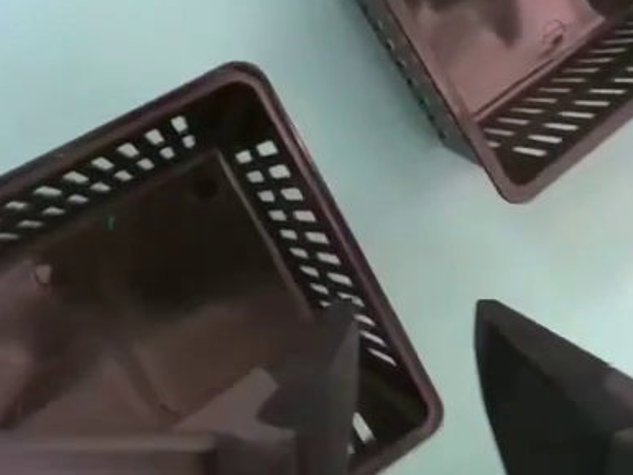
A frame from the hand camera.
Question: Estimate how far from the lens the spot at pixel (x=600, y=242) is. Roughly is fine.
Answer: approximately 23 centimeters

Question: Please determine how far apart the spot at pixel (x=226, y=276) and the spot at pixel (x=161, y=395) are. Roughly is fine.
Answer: approximately 5 centimeters

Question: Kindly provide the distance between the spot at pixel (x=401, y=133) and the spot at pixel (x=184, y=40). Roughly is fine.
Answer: approximately 8 centimeters

